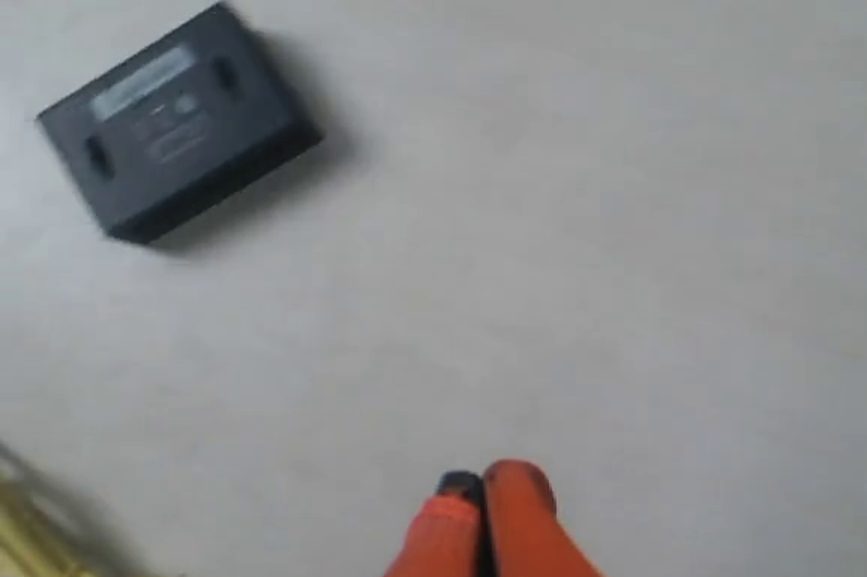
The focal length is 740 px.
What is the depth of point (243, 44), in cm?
25.7
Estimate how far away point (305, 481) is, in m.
0.270
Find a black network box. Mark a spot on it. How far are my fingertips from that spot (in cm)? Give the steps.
Where the fingertips would meet: at (487, 537), depth ≈ 12.0 cm
Black network box: at (177, 122), depth ≈ 25.7 cm
Forward = object depth - fingertip depth = 25.7 - 12.0 = 13.7 cm
Right of the fingertips ≈ -10.5 cm
Down from the fingertips ≈ -10.5 cm
Distance = sqrt(forward^2 + right^2 + down^2) = sqrt(13.7^2 + (-10.5)^2 + (-10.5)^2) = 20.2 cm
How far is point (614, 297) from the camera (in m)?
0.263
